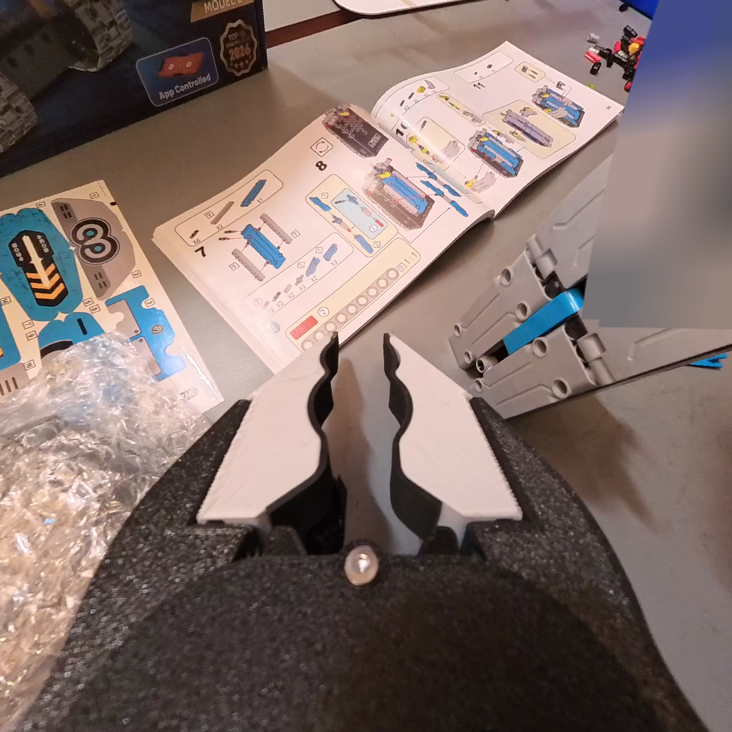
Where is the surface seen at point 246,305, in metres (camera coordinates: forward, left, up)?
(0.172, 0.067, 0.034)

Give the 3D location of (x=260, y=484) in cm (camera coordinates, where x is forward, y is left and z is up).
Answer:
(6.9, 2.4, -2.7)

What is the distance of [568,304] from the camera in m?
0.100

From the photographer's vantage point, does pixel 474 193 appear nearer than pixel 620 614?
No

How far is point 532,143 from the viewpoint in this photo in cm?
23.1

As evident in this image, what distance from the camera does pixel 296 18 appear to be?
0.275m

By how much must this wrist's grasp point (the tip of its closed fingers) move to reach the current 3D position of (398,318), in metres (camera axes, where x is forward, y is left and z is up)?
(0.029, -0.020, 0.014)

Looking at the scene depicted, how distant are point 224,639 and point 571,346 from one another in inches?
4.52

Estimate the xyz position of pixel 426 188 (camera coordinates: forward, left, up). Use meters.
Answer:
(0.192, -0.038, 0.111)

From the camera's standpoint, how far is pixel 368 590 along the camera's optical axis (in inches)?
1.95

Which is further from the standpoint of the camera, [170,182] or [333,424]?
[170,182]

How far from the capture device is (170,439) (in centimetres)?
12.2

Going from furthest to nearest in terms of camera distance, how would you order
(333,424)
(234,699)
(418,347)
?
(418,347) → (333,424) → (234,699)

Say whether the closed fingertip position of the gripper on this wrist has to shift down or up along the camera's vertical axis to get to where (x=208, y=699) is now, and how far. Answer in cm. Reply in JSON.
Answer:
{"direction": "down", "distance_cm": 5.6}

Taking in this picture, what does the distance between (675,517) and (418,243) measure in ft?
0.652

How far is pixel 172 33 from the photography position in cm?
19.0

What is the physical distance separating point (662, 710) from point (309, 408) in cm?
8.1

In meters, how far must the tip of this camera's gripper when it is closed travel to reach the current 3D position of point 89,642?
0.127

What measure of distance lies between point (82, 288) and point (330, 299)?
0.134m

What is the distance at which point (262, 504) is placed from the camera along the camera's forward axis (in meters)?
0.065

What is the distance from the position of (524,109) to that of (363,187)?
17.9 cm

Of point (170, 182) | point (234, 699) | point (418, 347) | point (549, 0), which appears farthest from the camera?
point (549, 0)

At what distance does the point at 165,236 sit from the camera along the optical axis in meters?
0.183

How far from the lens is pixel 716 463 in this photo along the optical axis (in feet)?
0.558

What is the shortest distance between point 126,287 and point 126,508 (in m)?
0.126

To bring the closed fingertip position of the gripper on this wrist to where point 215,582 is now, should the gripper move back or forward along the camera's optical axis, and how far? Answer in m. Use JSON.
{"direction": "back", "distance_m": 0.103}
